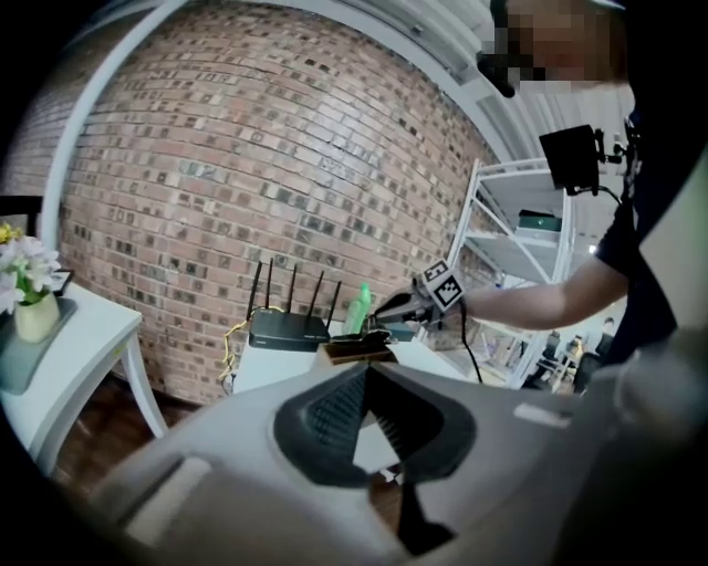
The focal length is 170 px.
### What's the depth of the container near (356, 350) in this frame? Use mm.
387 millimeters

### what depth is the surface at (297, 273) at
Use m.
0.642 meters

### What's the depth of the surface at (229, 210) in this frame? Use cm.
48.1 centimeters

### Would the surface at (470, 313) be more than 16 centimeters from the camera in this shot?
yes

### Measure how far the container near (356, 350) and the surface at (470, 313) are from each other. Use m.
0.275 meters

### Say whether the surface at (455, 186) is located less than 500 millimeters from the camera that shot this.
no

